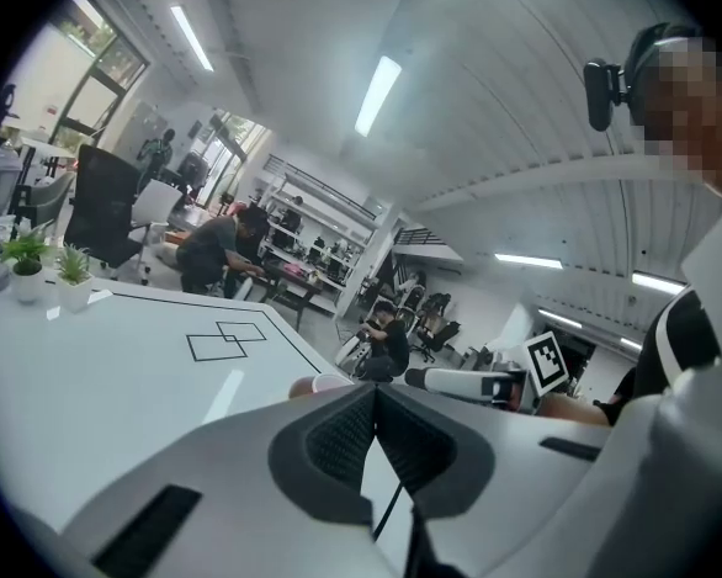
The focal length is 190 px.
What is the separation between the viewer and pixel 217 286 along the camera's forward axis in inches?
61.80

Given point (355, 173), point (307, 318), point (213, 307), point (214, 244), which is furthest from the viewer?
point (355, 173)

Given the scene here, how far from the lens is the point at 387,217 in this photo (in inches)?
140.42

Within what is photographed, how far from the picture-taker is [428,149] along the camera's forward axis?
2.07 meters

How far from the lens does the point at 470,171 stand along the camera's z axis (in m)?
2.02

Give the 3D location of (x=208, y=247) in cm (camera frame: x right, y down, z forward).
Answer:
(-135.0, -37.8, 139.8)

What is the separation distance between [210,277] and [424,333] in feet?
13.43

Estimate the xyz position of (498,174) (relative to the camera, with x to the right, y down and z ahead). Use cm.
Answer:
(165.5, -142.7, 174.9)

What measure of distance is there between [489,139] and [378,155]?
182.4 cm

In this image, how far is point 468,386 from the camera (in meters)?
0.16

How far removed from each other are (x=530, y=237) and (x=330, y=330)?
3.55 metres

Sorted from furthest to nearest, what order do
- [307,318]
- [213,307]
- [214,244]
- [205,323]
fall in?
1. [307,318]
2. [214,244]
3. [213,307]
4. [205,323]

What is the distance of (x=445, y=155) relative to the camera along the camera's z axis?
6.624 ft

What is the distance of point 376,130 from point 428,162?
865mm

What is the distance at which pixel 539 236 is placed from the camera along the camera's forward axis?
2.14 metres

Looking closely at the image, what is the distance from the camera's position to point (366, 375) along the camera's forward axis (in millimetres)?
1778

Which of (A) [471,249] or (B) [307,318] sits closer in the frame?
(B) [307,318]

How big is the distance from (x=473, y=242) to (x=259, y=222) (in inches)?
162.84

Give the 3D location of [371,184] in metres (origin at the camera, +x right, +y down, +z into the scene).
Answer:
(0.191, -2.102, 3.466)

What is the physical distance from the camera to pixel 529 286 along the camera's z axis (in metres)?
3.75

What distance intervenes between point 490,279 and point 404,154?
413.8 cm

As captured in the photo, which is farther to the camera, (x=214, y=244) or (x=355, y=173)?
(x=355, y=173)

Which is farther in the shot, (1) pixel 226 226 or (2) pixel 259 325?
(1) pixel 226 226
